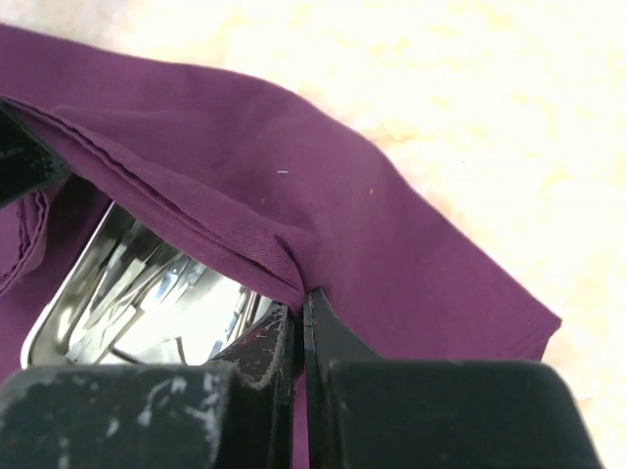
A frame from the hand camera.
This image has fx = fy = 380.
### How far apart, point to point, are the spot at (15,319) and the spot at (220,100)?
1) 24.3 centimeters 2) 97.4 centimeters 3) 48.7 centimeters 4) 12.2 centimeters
1

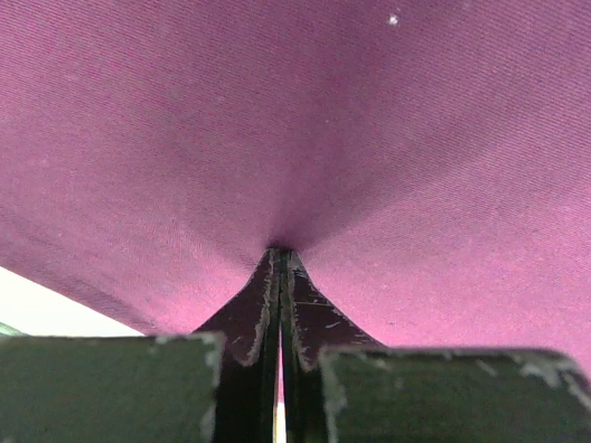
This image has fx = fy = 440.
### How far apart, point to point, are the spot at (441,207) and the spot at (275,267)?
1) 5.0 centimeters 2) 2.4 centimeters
1

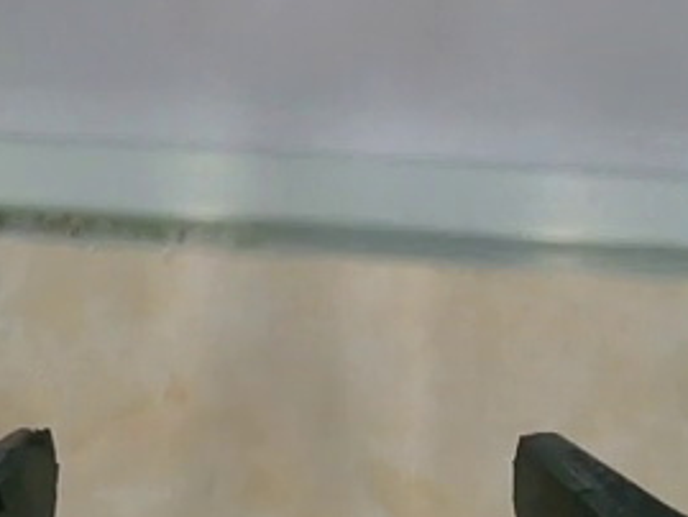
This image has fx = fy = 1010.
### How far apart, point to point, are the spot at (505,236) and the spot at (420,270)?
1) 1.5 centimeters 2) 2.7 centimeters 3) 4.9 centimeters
2

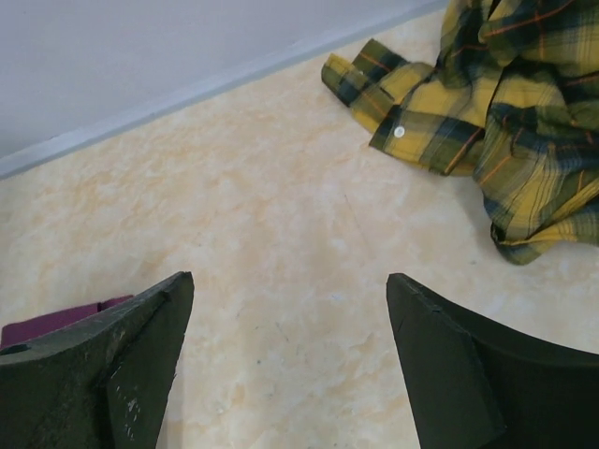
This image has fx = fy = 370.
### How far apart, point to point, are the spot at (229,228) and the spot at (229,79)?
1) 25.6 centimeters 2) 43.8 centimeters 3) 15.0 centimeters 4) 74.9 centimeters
1

